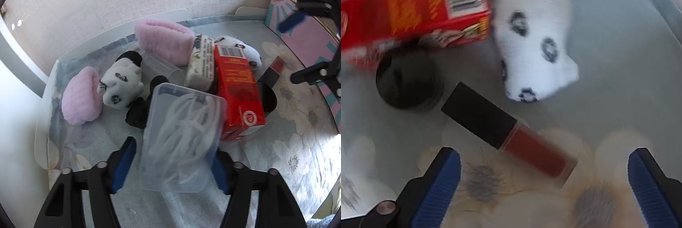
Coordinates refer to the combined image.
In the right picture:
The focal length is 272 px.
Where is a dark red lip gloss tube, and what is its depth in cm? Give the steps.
Location: (511, 133)
Edge pixels: (449, 95), (568, 176)
Size in the image = √((568 − 449)² + (176 − 95)²) = 144 px
True size ≈ 9.6 cm
Distance = focal length × true size ÷ size in the image = 272 × 9.6 ÷ 144 = 18.1 cm
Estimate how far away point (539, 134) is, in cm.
17.7
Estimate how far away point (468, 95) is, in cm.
16.9
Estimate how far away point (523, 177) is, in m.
0.17
